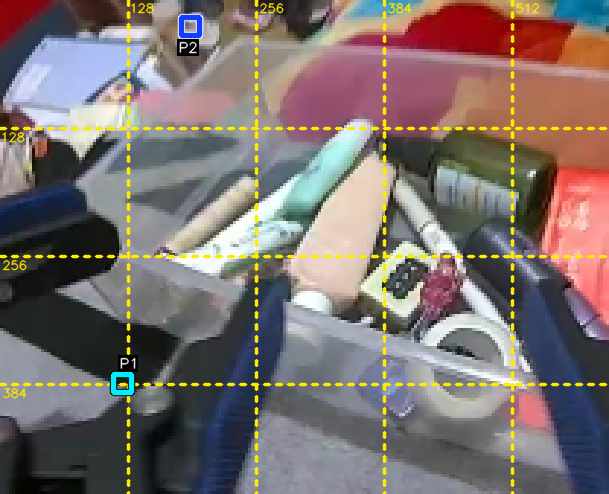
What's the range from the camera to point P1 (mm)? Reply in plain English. It's roughly 258 mm from the lens.
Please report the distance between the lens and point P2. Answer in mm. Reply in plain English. It's about 1048 mm away.
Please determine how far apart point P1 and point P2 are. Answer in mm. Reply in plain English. Best guess: 951 mm.
